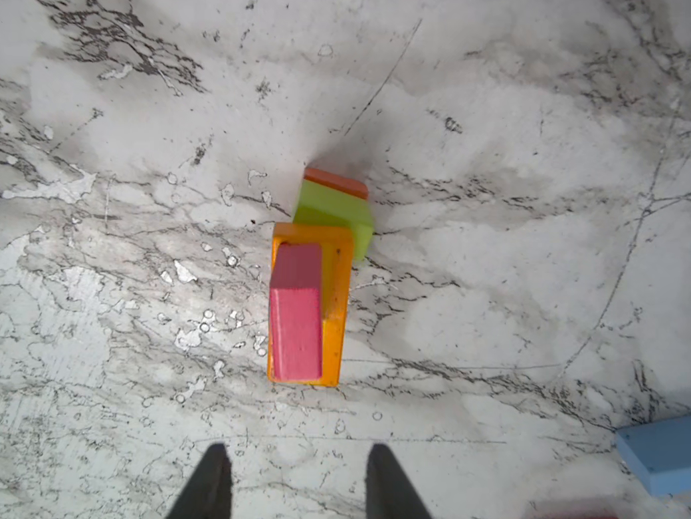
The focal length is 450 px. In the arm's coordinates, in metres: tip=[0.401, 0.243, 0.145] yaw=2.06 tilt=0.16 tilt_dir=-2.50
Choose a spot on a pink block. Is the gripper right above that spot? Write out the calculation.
Pink block: pixel (296, 317)
Going straight down, the gripper lands at: (299, 352)
Gap right in the image ≈ -0.001 m
Gap up in the image ≈ 0.012 m
Image right, in the arm's axes = (cos(yaw), sin(yaw)) = (cos(2.06), sin(2.06)) = (-0.470, 0.883)
Image up, in the arm's axes = (-sin(yaw), cos(yaw)) = (-0.883, -0.470)
Move = gap right × image right + gap up × image up = -0.001 × (-0.470, 0.883) + 0.012 × (-0.883, -0.470) = (-0.010, -0.007) m
New position = tip + move = (0.401, 0.243) + (-0.010, -0.007) = (0.391, 0.236) m
Distance to move = √((-0.010)² + (-0.007)²) = 0.012 m
Lined up (within 0.02 m)? 0.012 < 0.02, so yes
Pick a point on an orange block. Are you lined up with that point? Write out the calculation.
Orange block: pixel (337, 303)
Going straight down, the gripper lands at: (299, 352)
Gap right in the image ≈ 0.013 m
Gap up in the image ≈ 0.000 m
Image right, in the arm's axes = (cos(yaw), sin(yaw)) = (cos(2.06), sin(2.06)) = (-0.470, 0.883)
Image up, in the arm's axes = (-sin(yaw), cos(yaw)) = (-0.883, -0.470)
Move = gap right × image right + gap up × image up = 0.013 × (-0.470, 0.883) + 0.000 × (-0.883, -0.470) = (-0.006, 0.011) m
New position = tip + move = (0.401, 0.243) + (-0.006, 0.011) = (0.395, 0.254) m
Distance to move = √((-0.006)² + 0.011²) = 0.013 m
Lined up (within 0.02 m)? 0.013 < 0.02, so yes
